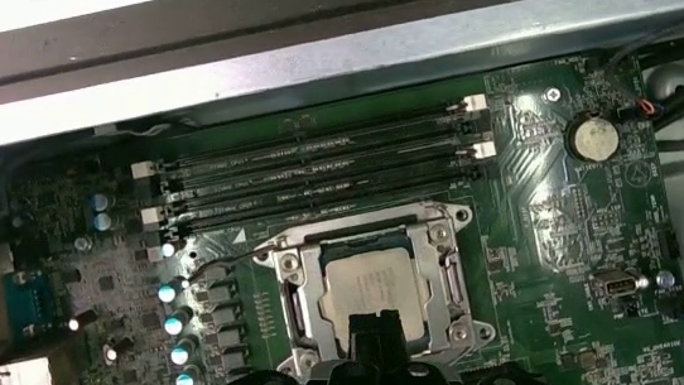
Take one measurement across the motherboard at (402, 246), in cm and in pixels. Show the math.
True size: about 29.4 cm
Endpoints: (11, 248), (676, 245)
Apparent size = sqrt((676 - 11)^2 + (248 - 245)^2) = 665 px
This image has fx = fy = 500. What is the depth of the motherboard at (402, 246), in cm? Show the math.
Distance = focal length * true size / apparent size = 500 * 29.4 / 665 = 22.1 cm
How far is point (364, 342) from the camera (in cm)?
13.5
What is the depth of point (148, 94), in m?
0.083
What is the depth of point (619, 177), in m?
0.232
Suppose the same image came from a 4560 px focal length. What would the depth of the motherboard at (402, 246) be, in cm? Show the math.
Distance = focal length * true size / apparent size = 4560 * 29.4 / 665 = 201.6 cm
